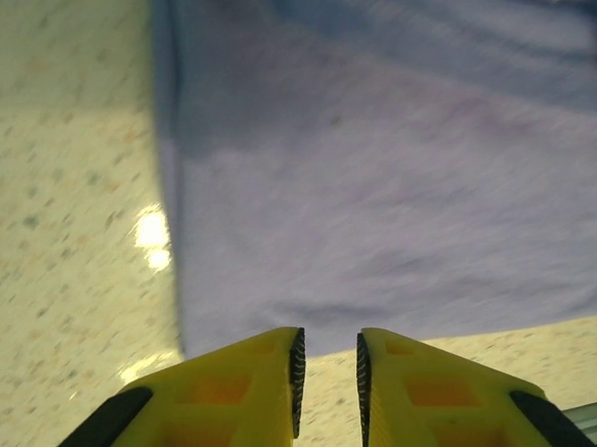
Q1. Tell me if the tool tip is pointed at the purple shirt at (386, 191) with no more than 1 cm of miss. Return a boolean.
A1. false

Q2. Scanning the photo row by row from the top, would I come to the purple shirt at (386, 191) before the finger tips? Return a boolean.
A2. true

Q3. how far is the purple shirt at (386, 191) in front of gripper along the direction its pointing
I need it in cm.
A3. 8.3 cm

